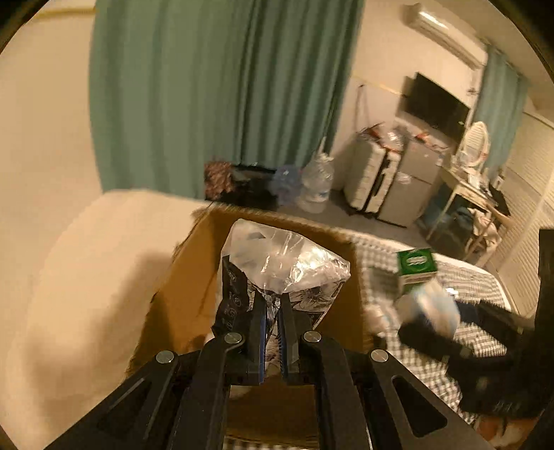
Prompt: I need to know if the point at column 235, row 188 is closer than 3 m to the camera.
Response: Yep

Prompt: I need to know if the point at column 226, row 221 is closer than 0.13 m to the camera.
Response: Nope

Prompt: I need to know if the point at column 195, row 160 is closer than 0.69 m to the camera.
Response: Nope

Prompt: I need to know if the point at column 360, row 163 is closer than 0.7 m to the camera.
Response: Nope

